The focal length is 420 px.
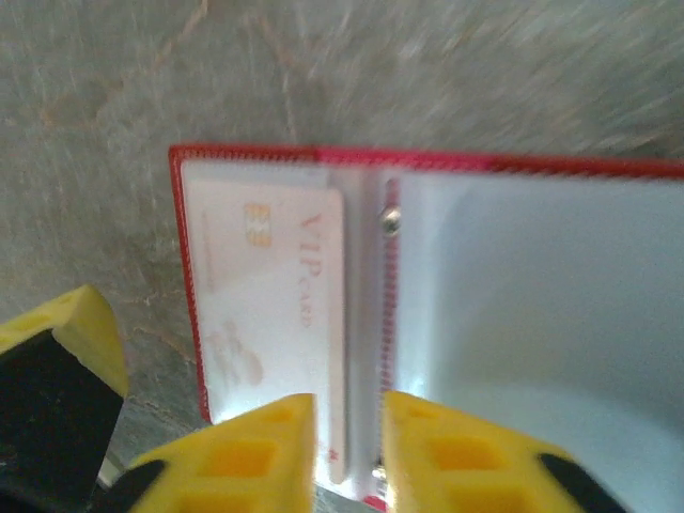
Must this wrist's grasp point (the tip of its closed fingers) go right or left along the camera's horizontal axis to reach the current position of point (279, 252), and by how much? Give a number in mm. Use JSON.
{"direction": "left", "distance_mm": 18}

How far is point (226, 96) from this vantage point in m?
0.122

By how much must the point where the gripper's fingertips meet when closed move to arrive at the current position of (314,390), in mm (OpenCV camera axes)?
(-9, 3, 24)

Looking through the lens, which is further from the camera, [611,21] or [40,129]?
[40,129]

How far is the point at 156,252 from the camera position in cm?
16.4

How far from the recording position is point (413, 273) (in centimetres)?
10.0

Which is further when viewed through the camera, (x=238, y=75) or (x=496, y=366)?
(x=238, y=75)

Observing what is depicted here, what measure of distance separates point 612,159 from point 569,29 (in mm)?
24

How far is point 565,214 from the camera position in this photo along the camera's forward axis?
79 mm

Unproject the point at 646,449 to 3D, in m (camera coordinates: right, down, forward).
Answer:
(0.059, 0.038, 0.081)

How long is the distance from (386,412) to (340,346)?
0.085 feet

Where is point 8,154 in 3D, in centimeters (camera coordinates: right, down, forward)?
(-18.5, -5.4, 22.6)

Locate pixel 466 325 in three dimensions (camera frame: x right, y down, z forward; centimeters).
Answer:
(2.8, 1.7, 9.6)

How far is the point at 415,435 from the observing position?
70mm

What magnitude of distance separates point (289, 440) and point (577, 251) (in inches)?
2.49

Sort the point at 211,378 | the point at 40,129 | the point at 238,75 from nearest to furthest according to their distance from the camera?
1. the point at 238,75
2. the point at 211,378
3. the point at 40,129

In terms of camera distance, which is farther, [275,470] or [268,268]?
[268,268]

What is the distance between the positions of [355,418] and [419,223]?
0.199 ft

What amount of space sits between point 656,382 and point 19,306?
0.345 meters

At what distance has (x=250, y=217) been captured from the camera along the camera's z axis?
0.367 feet

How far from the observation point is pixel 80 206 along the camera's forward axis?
0.630ft

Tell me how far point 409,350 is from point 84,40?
0.538ft

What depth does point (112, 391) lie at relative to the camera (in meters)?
0.136

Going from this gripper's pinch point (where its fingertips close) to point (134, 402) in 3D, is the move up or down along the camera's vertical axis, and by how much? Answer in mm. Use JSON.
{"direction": "down", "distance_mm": 42}

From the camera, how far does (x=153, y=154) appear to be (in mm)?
150

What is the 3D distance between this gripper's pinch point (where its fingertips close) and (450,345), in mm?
28

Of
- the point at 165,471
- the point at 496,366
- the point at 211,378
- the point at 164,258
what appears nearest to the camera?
the point at 165,471
